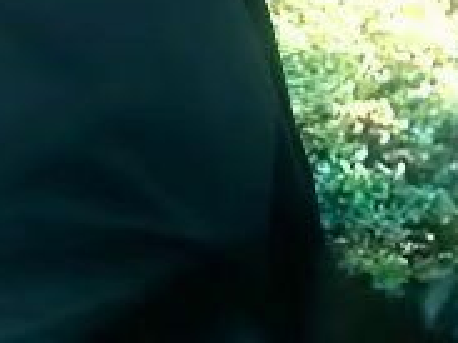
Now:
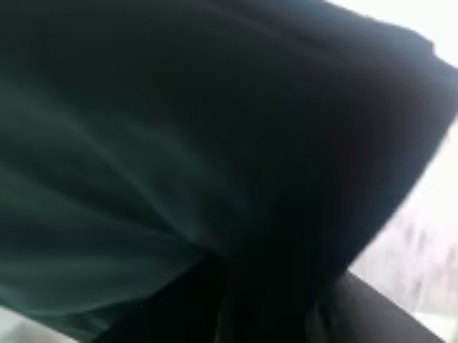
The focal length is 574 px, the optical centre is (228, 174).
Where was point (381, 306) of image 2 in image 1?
on the gripper
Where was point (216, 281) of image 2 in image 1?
on the gripper
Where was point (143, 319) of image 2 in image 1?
on the gripper
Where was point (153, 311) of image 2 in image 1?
on the gripper
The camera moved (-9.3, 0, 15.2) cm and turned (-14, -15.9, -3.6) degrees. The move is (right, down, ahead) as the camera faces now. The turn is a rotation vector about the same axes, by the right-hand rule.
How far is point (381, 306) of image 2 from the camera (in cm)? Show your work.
Match in image 1: it moves with the camera, so can't triangulate
Depth ≈ 11.9 cm
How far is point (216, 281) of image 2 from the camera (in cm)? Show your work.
Match in image 1: it moves with the camera, so can't triangulate
Depth ≈ 13.4 cm
